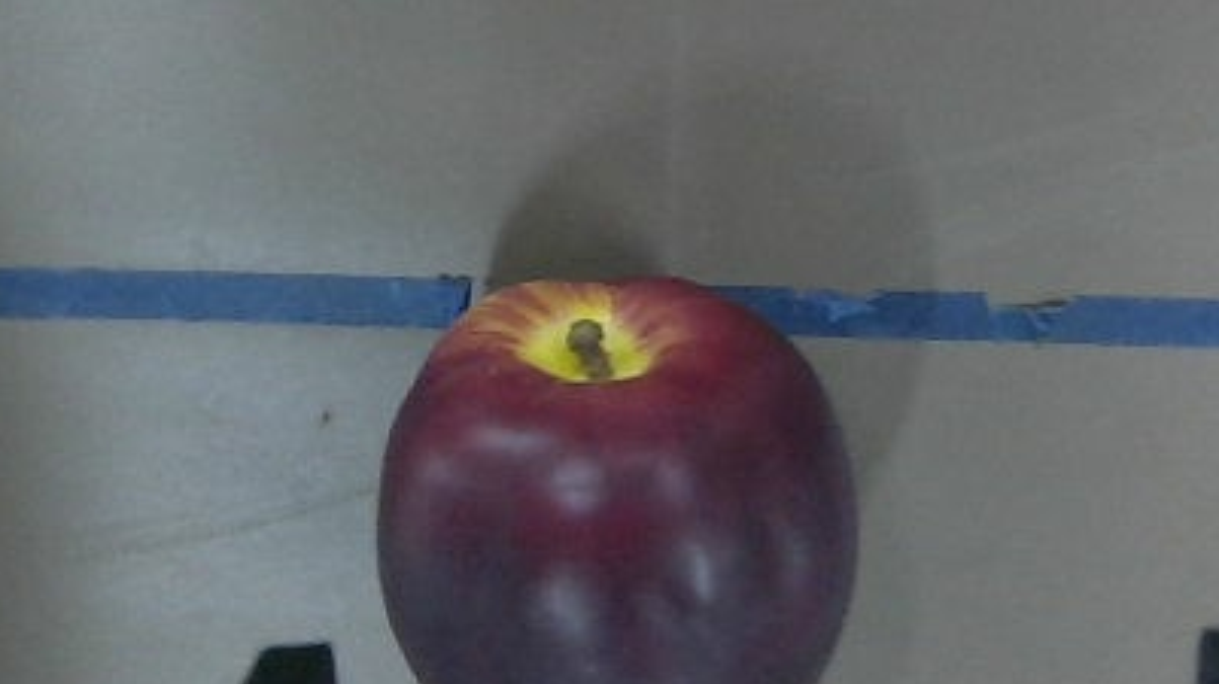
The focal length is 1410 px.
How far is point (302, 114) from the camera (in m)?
0.252
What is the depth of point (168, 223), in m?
0.258
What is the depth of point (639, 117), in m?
0.252
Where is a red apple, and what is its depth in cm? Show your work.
Pixel: (618, 509)
Edge pixels: (381, 562), (855, 540)
Size in pixels = √((855 - 381)² + (562 - 540)²) = 475 px
Actual size ≈ 7.3 cm
Depth = focal length · actual size / size in pixels = 1410 · 7.3 / 475 = 21.7 cm
